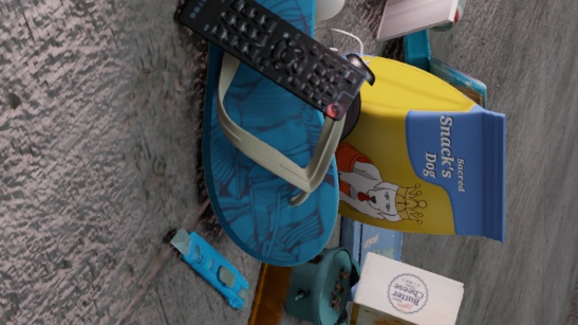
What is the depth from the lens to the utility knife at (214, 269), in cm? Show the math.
Edges: (175, 231), (246, 299)
True size parallel to the image plane ≈ 8.5 cm
Size in the image = √((246 - 175)² + (299 - 231)²) = 98 px
Focal length ≈ 970 px
Distance from the camera = focal length × true size / size in the image = 970 × 8.5 / 98 = 84.1 cm
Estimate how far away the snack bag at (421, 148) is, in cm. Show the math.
Edges: (416, 67), (416, 233)
True size parallel to the image plane ≈ 17.0 cm
Size in the image = 233 - 67 = 166 px
Distance from the camera = focal length × true size / size in the image = 970 × 17.0 / 166 = 99.3 cm
